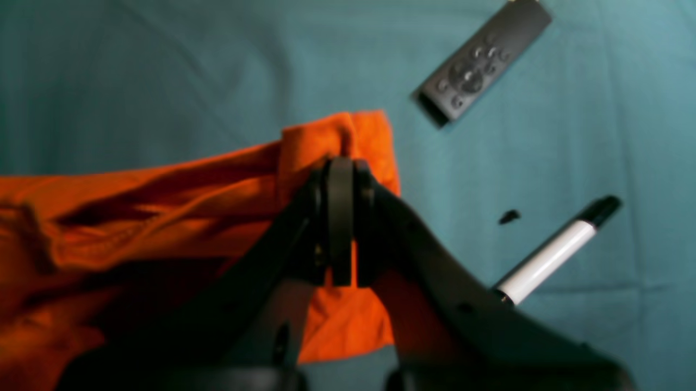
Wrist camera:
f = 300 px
Prompt: So how far away from us is point (340,33) in this picture? (in centimetres)
Response: 23.7 cm

Prompt: Point (477,35) from point (384,367), distance? (in centimetres)
Response: 27.7 cm

Prompt: distance from camera to point (384,367)? (in centimetres)
Response: 20.6 cm

Prompt: How far back from the lens is point (477,35)? (in centimetres)
Response: 25.6 cm

Prompt: How far does the camera sit from point (571,74)? (in centimetres)
Response: 28.1 cm

